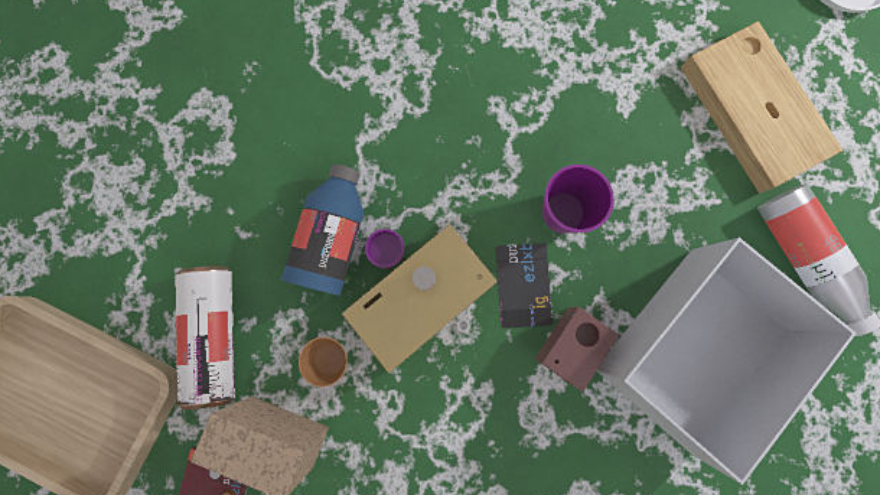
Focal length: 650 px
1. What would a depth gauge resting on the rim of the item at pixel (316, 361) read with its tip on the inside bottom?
3.5 cm
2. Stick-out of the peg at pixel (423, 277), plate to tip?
2.1 cm
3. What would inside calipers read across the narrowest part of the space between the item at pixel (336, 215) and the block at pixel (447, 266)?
1.7 cm
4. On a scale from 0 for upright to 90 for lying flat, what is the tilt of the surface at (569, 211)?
90°
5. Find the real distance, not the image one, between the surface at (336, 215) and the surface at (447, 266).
12.0 cm
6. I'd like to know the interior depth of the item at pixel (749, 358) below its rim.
11.4 cm
